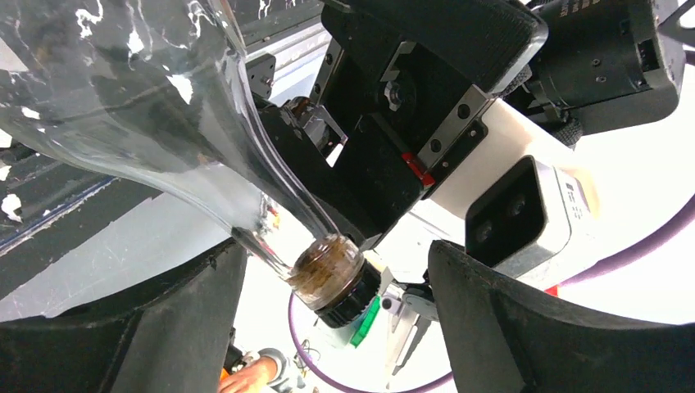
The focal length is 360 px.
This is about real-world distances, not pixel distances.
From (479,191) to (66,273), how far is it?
39.3 cm

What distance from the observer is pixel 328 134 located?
387mm

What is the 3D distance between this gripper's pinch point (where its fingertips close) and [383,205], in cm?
4.3

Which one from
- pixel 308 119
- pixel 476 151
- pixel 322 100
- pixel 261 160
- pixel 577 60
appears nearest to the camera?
pixel 261 160

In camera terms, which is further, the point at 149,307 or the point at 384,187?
the point at 384,187

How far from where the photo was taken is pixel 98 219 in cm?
34.9

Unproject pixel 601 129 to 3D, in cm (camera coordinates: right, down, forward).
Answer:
(14.4, -3.9, 19.4)

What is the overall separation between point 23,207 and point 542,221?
1.160 feet

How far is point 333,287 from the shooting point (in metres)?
0.123

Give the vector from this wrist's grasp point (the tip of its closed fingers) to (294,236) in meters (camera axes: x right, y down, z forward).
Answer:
(-0.014, -0.005, -0.021)

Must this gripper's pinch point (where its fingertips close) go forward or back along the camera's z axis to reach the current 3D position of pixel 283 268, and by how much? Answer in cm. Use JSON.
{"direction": "back", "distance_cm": 2.0}

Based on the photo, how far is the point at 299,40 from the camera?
0.523m

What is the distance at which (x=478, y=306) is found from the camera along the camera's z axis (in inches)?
3.68

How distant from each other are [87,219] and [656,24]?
43.1cm

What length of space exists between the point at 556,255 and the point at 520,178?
1.21 inches

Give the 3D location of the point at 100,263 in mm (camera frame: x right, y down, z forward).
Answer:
(-266, 70, 387)

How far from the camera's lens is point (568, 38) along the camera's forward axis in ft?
0.551

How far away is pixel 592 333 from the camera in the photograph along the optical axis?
0.051 metres

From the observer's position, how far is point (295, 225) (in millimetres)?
129

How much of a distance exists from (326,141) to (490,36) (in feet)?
0.951

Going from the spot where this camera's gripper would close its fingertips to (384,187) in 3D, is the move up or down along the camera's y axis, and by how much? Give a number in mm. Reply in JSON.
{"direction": "up", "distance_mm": 24}

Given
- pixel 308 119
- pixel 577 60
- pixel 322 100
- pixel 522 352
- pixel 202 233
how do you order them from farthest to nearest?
pixel 202 233
pixel 308 119
pixel 322 100
pixel 577 60
pixel 522 352

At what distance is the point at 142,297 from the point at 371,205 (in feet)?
0.410

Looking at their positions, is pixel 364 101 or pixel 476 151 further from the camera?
pixel 364 101

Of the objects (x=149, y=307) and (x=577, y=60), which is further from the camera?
(x=577, y=60)

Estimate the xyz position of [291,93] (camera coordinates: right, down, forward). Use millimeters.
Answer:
(-84, -179, 597)

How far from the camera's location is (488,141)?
0.142m
